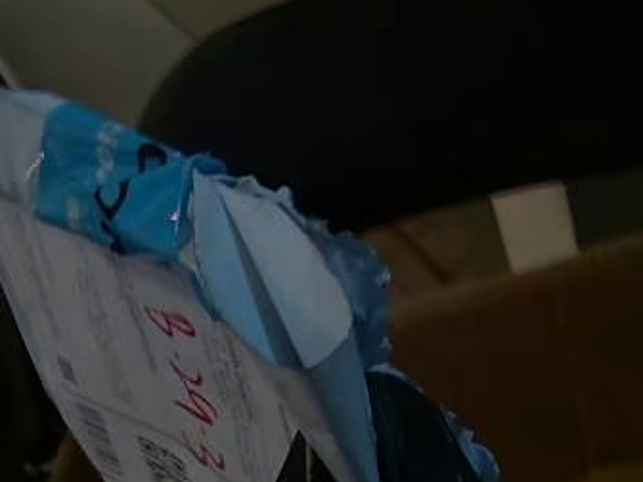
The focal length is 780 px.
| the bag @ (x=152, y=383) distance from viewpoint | 14.7 cm |
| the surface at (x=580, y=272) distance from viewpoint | 43.0 cm |
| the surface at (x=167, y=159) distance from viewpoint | 11.0 cm |
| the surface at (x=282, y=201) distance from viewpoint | 8.4 cm |
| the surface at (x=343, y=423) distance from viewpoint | 7.6 cm |
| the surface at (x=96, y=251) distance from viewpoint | 12.8 cm |
